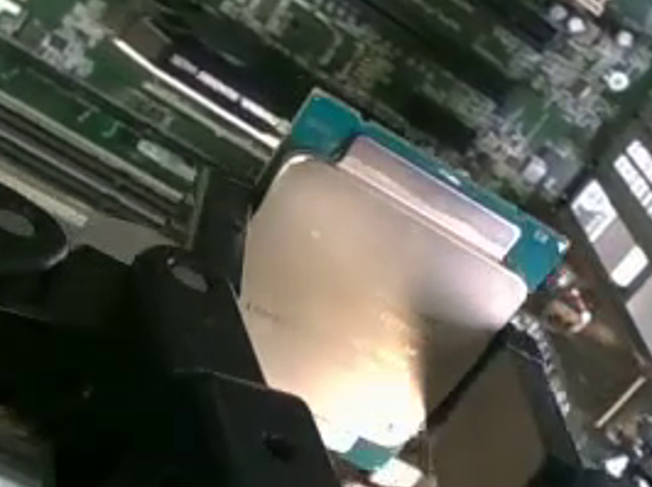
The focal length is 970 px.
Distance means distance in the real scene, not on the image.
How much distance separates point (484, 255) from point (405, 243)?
12 millimetres

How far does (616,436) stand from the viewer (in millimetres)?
260

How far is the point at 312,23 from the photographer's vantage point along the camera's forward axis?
1.052ft

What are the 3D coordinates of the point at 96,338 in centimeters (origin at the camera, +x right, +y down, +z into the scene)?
(-2.6, 1.1, 10.9)

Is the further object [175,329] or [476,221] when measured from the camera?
[476,221]

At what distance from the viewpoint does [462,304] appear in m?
0.145

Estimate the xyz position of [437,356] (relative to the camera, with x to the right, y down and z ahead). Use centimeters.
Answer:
(1.7, 1.8, 14.9)

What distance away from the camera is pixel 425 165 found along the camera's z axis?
137 millimetres

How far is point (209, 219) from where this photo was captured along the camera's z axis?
133 millimetres

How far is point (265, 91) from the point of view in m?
0.261

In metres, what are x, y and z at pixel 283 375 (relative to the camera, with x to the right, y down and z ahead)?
(-0.007, 0.021, 0.149)

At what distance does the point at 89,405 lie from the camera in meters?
0.104

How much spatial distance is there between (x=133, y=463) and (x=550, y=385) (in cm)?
7.1

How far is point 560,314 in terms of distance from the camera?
29.7 cm

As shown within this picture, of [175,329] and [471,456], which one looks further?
[471,456]

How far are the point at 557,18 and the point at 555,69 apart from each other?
20 mm

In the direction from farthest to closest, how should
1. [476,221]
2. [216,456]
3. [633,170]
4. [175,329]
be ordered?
[633,170]
[476,221]
[175,329]
[216,456]

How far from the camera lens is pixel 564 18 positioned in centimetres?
31.7

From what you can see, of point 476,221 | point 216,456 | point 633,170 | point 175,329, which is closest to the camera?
point 216,456

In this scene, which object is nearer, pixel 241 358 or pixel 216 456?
pixel 216 456

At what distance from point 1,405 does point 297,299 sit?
5.3 cm

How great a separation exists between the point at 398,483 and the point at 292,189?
0.842ft

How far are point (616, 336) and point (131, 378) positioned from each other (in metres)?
0.205
